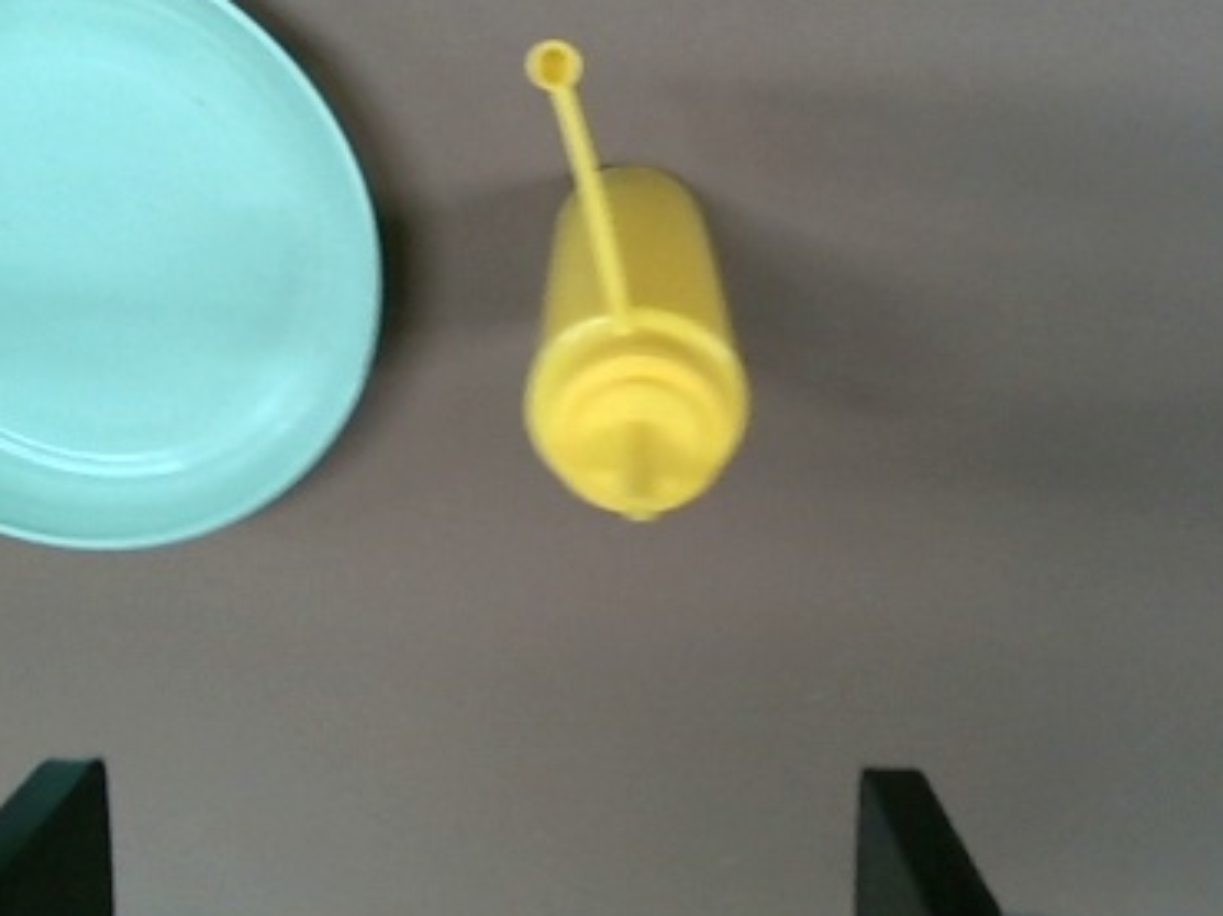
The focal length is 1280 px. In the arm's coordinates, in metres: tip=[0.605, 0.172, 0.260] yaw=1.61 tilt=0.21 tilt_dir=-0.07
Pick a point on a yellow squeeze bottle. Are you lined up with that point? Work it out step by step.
Yellow squeeze bottle: pixel (634, 406)
Spot straight below the gripper: (538, 434)
Error right in the picture ≈ 0.020 m
Error up in the picture ≈ 0.009 m
Picture right, in the arm's axes = (cos(yaw), sin(yaw)) = (cos(1.61), sin(1.61)) = (-0.039, 0.999)
Picture up, in the arm's axes = (-sin(yaw), cos(yaw)) = (-0.999, -0.039)
Move = error right × picture right + error up × picture up = 0.020 × (-0.039, 0.999) + 0.009 × (-0.999, -0.039) = (-0.010, 0.020) m
New position = tip + move = (0.605, 0.172) + (-0.010, 0.020) = (0.595, 0.192) m
Distance to move = √((-0.010)² + 0.020²) = 0.022 m
Lined up (within 0.02 m)? 0.022 ≥ 0.02, so no
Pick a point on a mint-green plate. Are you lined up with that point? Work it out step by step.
Mint-green plate: pixel (57, 225)
Spot straight below the gripper: (538, 434)
Error right in the picture ≈ -0.160 m
Error up in the picture ≈ 0.014 m
Picture right, in the arm's axes = (cos(yaw), sin(yaw)) = (cos(1.61), sin(1.61)) = (-0.039, 0.999)
Picture up, in the arm's axes = (-sin(yaw), cos(yaw)) = (-0.999, -0.039)
Move = error right × picture right + error up × picture up = -0.160 × (-0.039, 0.999) + 0.014 × (-0.999, -0.039) = (-0.008, -0.160) m
New position = tip + move = (0.605, 0.172) + (-0.008, -0.160) = (0.597, 0.012) m
Distance to move = √((-0.008)² + (-0.160)²) = 0.160 m
Lined up (within 0.02 m)? 0.160 ≥ 0.02, so no
